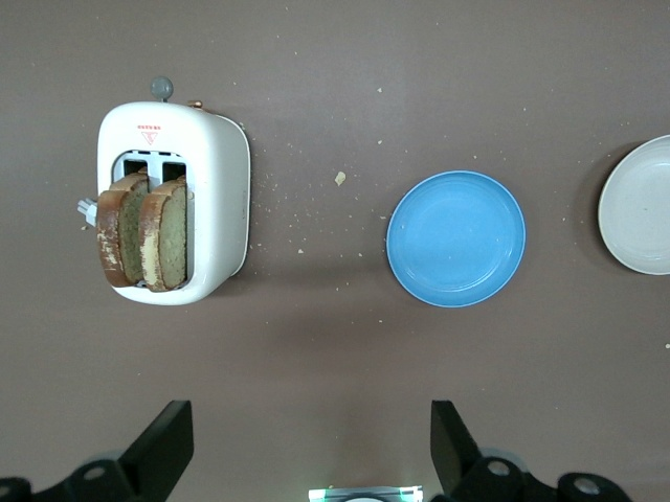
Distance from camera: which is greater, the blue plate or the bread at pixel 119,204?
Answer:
The blue plate.
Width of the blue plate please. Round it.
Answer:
20cm.
